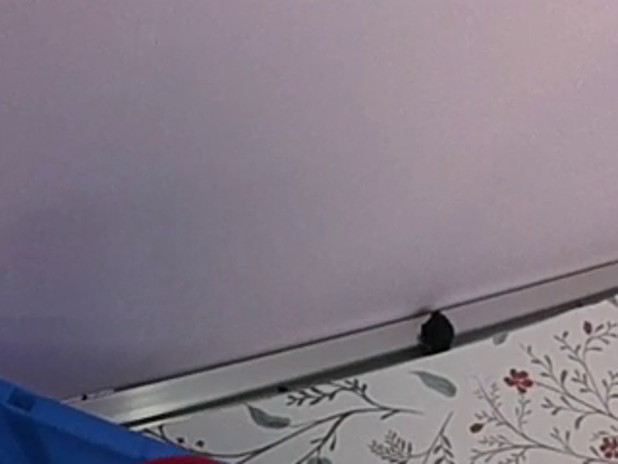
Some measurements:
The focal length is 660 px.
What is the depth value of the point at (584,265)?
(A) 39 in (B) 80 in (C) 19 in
C
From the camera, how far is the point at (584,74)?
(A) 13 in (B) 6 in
A
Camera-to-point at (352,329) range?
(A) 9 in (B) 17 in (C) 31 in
B
